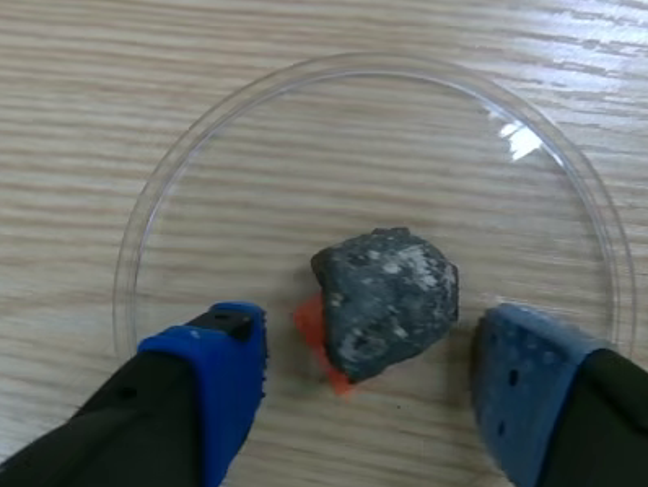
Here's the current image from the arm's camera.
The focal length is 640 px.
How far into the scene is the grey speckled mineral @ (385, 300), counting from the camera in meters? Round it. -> 0.10
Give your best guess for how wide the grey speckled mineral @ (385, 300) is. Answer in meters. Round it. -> 0.02
